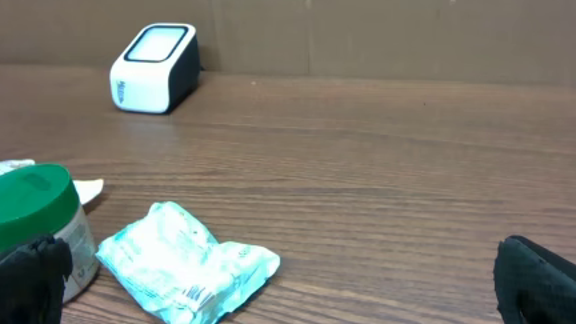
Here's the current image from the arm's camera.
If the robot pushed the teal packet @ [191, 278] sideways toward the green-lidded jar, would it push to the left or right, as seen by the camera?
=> left
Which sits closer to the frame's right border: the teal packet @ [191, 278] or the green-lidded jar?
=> the teal packet
